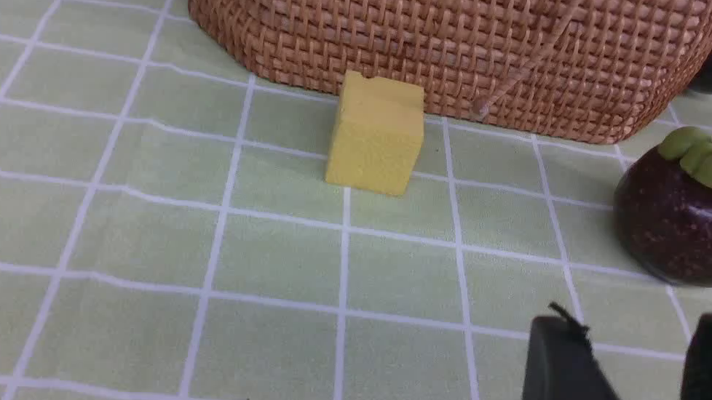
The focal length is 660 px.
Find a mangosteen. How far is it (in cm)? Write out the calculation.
Location: (698, 217)
Edge pixels: (690, 126), (708, 287)
Apparent size = √((708 - 690)² + (287 - 126)²) = 162 px
Actual size ≈ 6.8 cm
Depth = focal length · actual size / apparent size = 660 · 6.8 / 162 = 27.7 cm
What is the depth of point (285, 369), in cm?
22.3
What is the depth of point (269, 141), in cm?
29.7
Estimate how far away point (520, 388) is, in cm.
24.3
